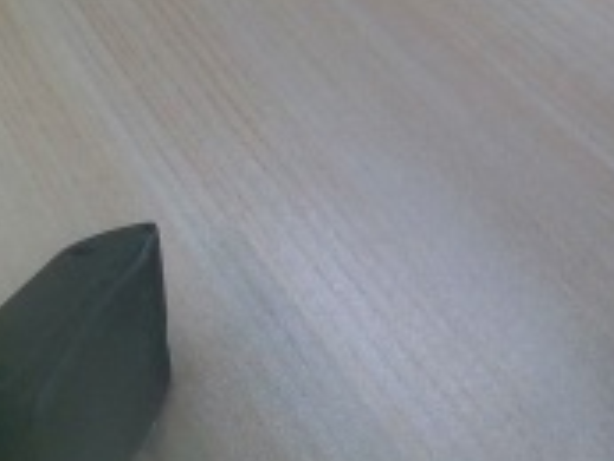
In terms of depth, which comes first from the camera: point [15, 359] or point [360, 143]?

point [15, 359]

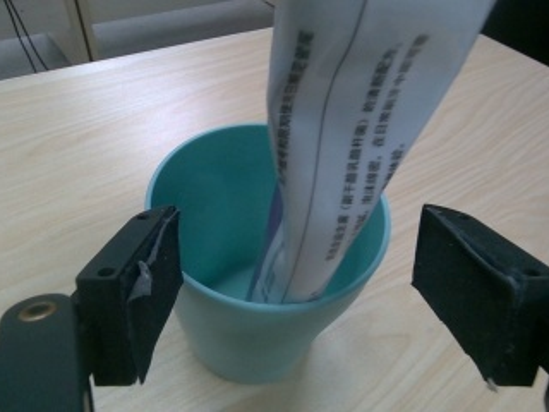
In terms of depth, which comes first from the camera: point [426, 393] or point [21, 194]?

point [426, 393]

